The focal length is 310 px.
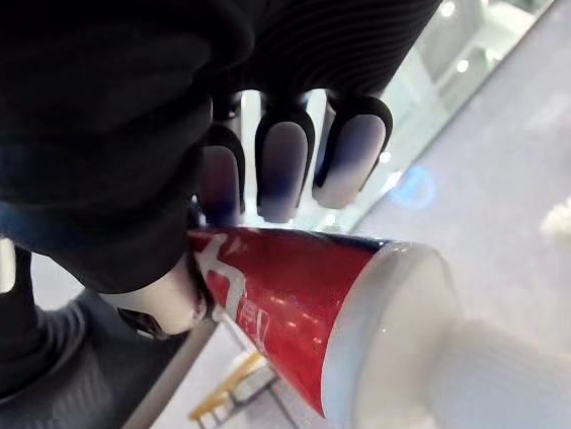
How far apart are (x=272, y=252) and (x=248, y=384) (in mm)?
464

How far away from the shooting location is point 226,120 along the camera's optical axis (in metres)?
0.12

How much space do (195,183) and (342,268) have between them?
42 millimetres

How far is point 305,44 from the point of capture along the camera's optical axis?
82 mm

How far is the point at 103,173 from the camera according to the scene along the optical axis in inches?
2.07

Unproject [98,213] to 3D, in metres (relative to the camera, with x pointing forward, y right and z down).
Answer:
(0.060, -0.038, 0.000)

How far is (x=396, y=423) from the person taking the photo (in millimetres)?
68

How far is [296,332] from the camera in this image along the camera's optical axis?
7.6 centimetres

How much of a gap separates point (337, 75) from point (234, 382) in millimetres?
528

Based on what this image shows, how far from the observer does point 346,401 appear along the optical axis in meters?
0.07

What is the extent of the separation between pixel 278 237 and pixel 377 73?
0.187 ft

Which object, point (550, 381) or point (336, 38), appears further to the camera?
point (336, 38)

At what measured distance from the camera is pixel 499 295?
1.249ft

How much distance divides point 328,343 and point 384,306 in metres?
0.01

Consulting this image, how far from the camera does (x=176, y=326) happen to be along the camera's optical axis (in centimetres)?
11.0

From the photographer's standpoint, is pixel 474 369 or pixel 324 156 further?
pixel 324 156

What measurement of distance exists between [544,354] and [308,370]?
0.156ft

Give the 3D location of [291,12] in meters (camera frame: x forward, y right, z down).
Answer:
(0.071, 0.001, -0.046)

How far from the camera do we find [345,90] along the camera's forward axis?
0.323ft

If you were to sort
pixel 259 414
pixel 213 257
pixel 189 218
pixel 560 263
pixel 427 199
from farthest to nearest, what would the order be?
pixel 259 414 → pixel 427 199 → pixel 560 263 → pixel 189 218 → pixel 213 257

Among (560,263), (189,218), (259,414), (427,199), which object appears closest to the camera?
(189,218)

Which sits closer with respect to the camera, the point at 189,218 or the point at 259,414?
the point at 189,218

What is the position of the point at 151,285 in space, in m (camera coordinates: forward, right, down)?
(0.091, -0.041, 0.022)
